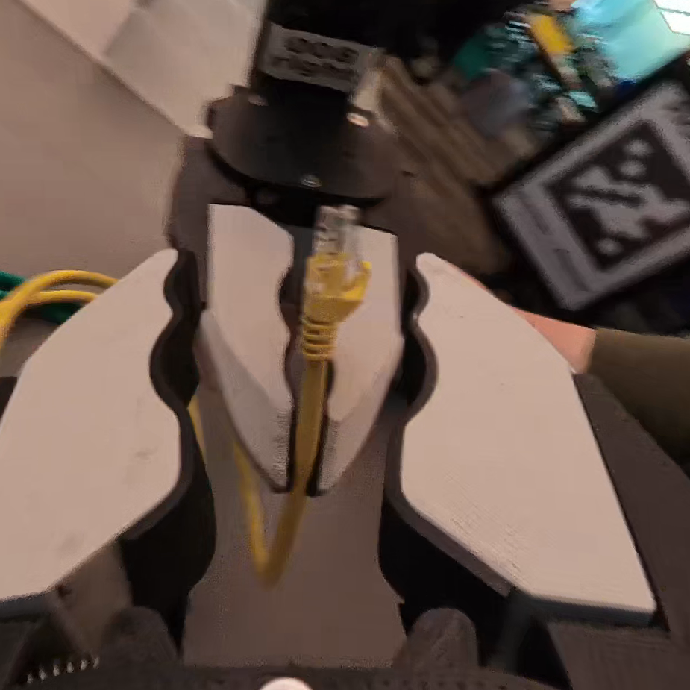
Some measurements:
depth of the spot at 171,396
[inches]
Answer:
approx. 3.6 in
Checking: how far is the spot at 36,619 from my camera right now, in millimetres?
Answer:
approx. 62 mm
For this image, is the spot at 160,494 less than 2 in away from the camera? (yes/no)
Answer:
no
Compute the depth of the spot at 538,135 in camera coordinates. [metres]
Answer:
approx. 4.877 m
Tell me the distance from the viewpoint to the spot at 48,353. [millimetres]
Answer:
approx. 94 mm
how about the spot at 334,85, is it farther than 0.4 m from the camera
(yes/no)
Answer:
no
